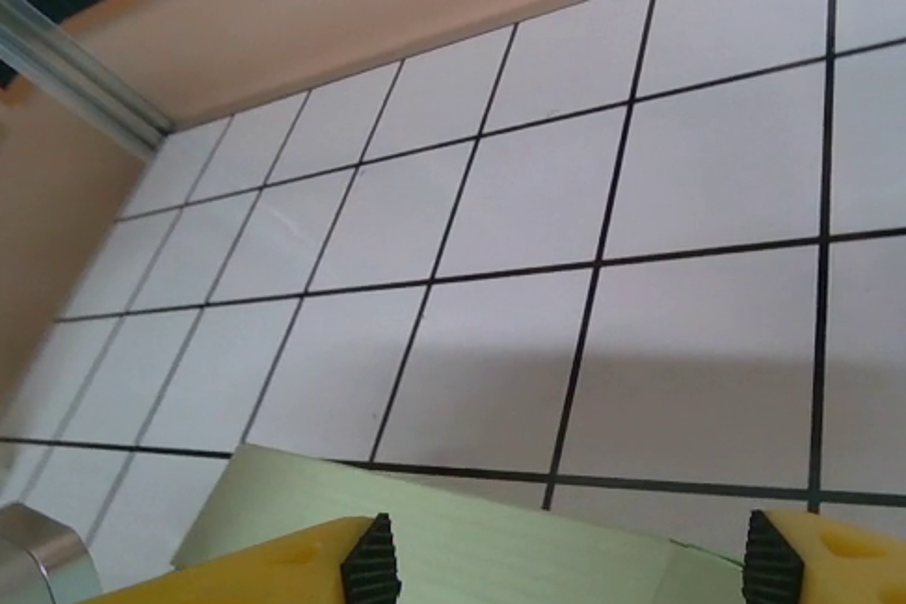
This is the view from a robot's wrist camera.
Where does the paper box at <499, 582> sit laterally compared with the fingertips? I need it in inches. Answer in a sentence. The arm's lateral step to align the jaws with the paper box at <499, 582> is 0.5 in to the left.
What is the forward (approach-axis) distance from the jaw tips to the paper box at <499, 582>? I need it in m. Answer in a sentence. Only counting the approach direction, the paper box at <499, 582> is forward of the fingertip plane by 0.043 m.
